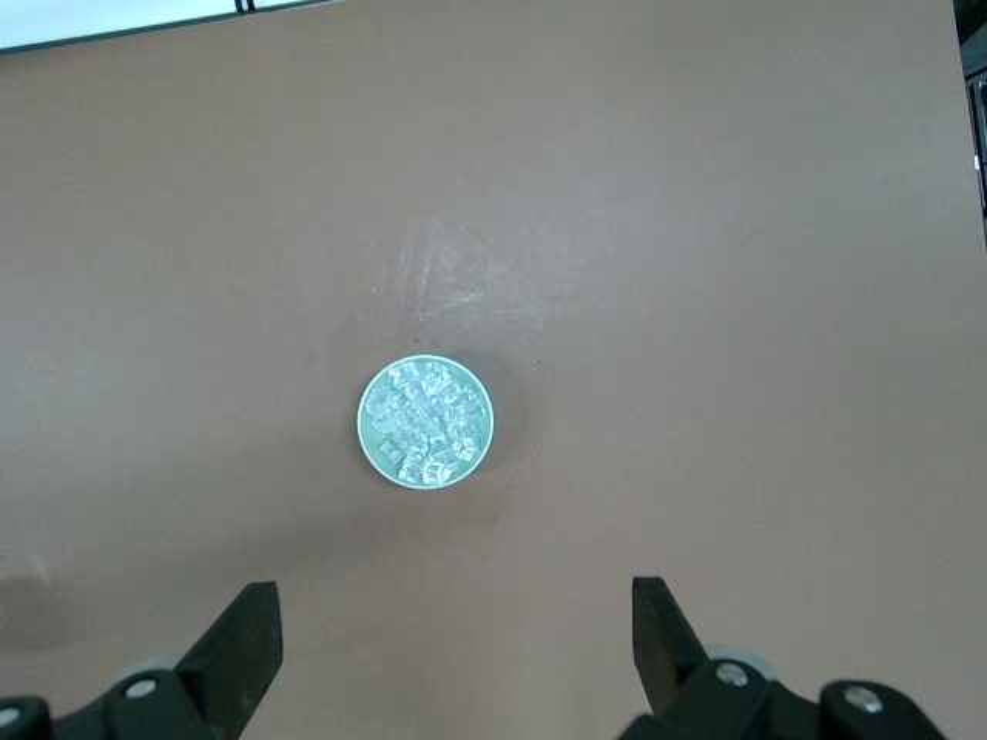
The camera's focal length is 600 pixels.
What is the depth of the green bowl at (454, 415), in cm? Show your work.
Physical size ≈ 13.4 cm
Opposite edges: (425, 355), (425, 489)
Apparent size = 489 − 355 = 134 px
Depth = focal length × physical size / apparent size = 600 × 13.4 / 134 = 60.0 cm
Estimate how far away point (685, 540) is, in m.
0.673
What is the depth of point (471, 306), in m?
0.638
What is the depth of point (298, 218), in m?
0.619
